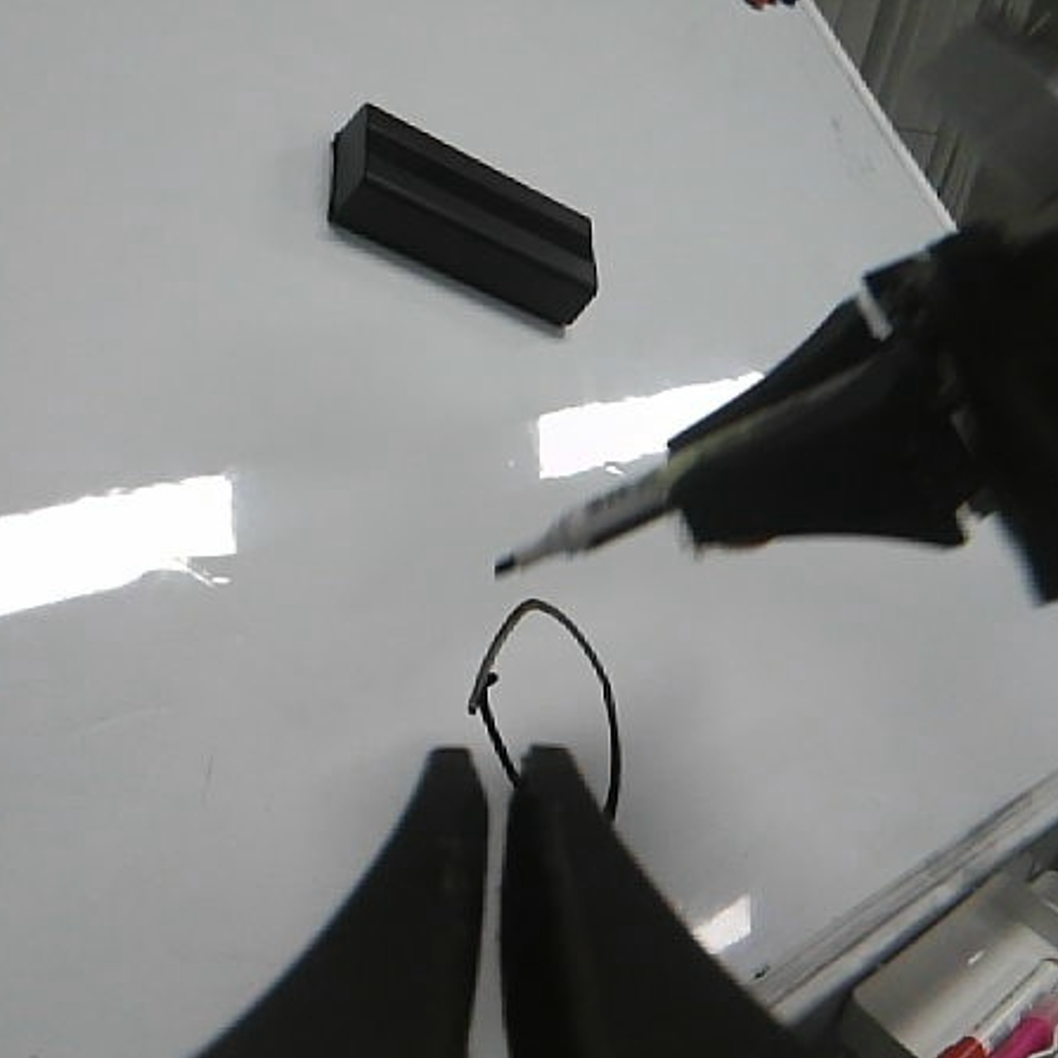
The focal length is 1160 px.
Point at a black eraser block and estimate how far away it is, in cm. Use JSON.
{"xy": [462, 209], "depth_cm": 48.2}
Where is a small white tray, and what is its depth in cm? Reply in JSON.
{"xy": [997, 1007], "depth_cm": 65.8}
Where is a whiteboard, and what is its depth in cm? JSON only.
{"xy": [29, 334], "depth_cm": 36.1}
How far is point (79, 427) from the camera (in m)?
0.355
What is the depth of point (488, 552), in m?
0.433
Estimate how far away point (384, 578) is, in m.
0.397
